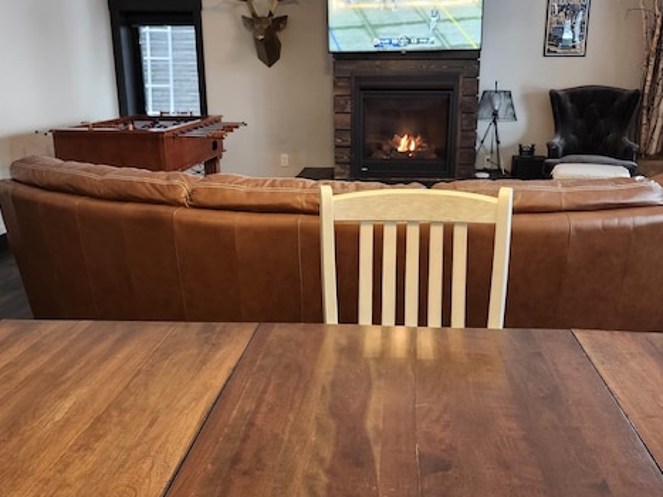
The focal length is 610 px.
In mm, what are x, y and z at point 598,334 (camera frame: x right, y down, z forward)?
(511, 164, 1162)

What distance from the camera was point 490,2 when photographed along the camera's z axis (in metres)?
5.47

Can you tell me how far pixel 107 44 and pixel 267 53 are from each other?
1.50 m

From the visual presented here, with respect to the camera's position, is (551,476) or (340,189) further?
(340,189)

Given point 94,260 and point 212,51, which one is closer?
point 94,260

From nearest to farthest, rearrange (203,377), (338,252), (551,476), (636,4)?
(551,476) → (203,377) → (338,252) → (636,4)

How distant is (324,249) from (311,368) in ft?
1.37

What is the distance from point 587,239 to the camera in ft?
6.68

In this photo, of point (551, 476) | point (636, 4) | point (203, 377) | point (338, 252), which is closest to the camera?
point (551, 476)

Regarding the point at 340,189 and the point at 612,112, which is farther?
the point at 612,112

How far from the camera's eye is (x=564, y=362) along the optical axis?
1.05m

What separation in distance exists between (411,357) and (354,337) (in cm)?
13

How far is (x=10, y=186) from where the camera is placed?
2.58m

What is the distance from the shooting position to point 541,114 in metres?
5.70

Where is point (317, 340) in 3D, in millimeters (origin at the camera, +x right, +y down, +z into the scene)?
(-25, 169, 1153)

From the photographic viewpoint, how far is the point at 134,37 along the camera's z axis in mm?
6014

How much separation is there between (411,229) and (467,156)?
13.7ft

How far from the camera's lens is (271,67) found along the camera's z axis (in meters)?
5.82

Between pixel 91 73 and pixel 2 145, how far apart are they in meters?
1.47

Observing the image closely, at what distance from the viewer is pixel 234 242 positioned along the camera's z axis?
6.92 feet

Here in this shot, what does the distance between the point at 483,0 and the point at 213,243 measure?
399cm

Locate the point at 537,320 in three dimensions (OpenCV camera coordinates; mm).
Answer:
(732, 253, 2163)

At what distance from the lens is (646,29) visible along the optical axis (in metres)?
5.30
